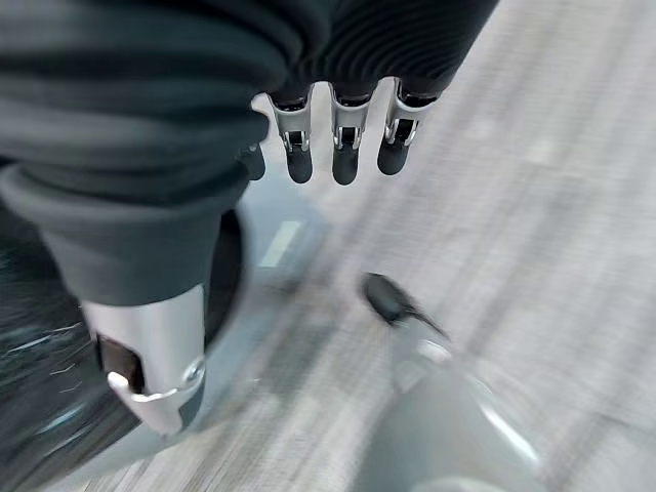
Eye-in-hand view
the spot at pixel (517, 42) camera range (centimetres)	64.8
deeper of the spot at pixel (174, 268) and the spot at pixel (386, 462)	spot at pixel (386, 462)
dist the spot at pixel (548, 463) to the spot at pixel (517, 42) (centimetres)	78.1
the spot at pixel (590, 218) vs the spot at pixel (125, 476) nearer	spot at pixel (590, 218)
closest between the spot at pixel (135, 423) and the spot at pixel (548, 463)	spot at pixel (135, 423)
